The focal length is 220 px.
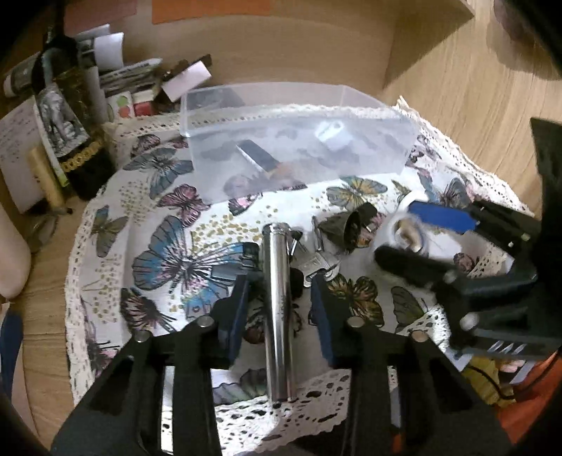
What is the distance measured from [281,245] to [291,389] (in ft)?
0.273

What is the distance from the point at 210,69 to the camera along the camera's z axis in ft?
0.978

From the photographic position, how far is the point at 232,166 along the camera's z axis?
0.165 meters

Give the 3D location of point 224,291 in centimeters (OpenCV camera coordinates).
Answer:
(-3.7, 4.3, 13.6)

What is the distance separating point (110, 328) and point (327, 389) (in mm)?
140

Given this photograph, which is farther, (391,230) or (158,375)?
(391,230)

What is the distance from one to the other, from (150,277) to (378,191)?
232mm

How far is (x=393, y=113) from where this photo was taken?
8.96 inches

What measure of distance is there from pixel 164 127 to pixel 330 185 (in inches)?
9.35

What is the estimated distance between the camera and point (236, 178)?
0.176 meters

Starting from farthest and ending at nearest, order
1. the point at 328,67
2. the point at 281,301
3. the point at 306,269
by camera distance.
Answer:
the point at 328,67
the point at 306,269
the point at 281,301

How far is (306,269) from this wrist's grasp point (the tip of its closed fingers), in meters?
0.027

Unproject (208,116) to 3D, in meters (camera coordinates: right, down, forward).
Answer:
(-0.106, -0.161, 0.275)

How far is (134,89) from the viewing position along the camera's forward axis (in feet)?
0.627

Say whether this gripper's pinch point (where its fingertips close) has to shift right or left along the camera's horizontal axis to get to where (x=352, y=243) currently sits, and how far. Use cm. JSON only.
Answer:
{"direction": "right", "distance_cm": 5.8}

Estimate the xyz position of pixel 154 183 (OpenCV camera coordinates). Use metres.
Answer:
(-0.135, -0.046, 0.199)

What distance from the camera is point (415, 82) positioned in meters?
0.336

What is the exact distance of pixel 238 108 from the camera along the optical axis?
290 mm

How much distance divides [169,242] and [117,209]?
8.5cm

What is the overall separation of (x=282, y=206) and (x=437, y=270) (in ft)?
0.447

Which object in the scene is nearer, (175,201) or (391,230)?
(391,230)

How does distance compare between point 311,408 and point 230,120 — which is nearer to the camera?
point 311,408

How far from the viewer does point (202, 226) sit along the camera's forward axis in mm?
167

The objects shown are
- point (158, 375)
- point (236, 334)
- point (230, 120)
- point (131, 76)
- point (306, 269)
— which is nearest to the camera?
point (158, 375)

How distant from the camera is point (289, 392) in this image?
0.087 meters

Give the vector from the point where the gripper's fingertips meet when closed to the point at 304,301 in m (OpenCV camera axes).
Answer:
(0.015, 0.015, 0.005)

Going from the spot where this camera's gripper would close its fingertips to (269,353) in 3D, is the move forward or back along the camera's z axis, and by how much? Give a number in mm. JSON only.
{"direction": "back", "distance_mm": 32}
